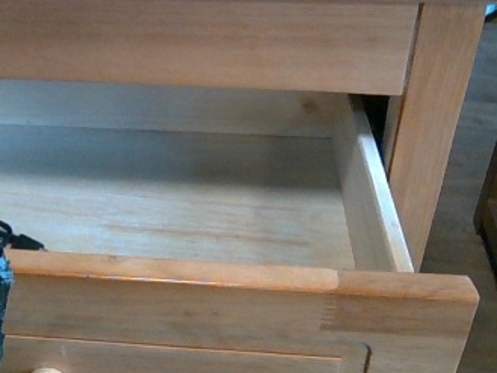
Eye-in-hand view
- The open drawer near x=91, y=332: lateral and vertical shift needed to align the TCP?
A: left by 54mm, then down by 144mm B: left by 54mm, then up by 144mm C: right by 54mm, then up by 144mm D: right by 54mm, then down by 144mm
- A
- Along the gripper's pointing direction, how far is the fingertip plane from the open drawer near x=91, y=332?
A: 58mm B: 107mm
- B
